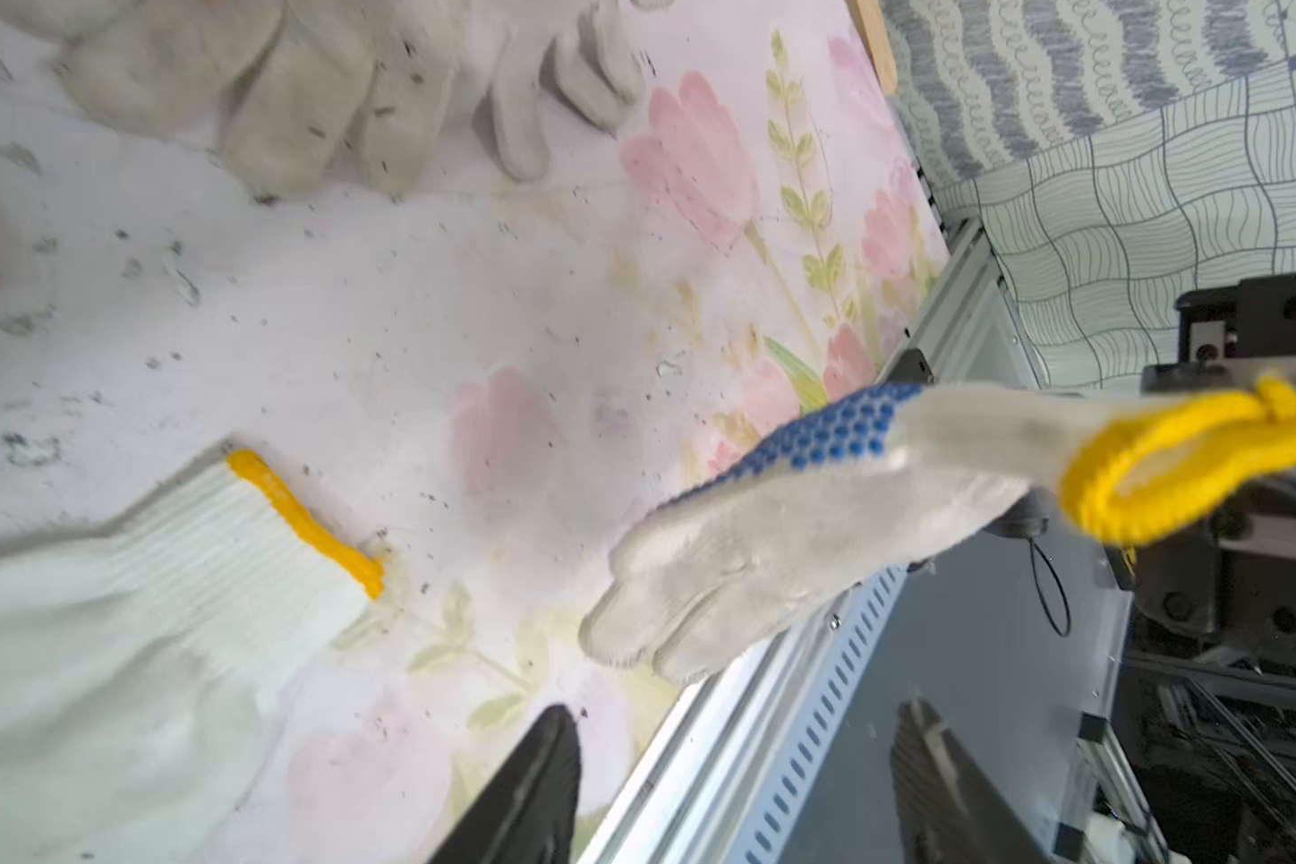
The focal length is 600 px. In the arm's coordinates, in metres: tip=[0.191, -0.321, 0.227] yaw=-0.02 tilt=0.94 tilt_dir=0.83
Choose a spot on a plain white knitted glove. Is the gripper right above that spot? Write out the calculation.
Plain white knitted glove: at (95, 667)
Going straight down, the gripper lands at: (394, 600)
Error right in the picture ≈ -0.086 m
Error up in the picture ≈ -0.012 m
Picture right, in the arm's axes = (cos(yaw), sin(yaw)) = (cos(-0.02), sin(-0.02)) = (1.000, -0.020)
Picture up, in the arm's axes = (-sin(yaw), cos(yaw)) = (0.020, 1.000)
Move = error right · picture right + error up · picture up = -0.086 · (1.000, -0.020) + (-0.012) · (0.020, 1.000) = (-0.086, -0.010) m
Target = tip + move = (0.191, -0.321) + (-0.086, -0.010) = (0.105, -0.331) m
Distance to move = √((-0.086)² + (-0.010)²) = 0.087 m
Lined up (within 0.02 m)? 0.087 ≥ 0.02, so no
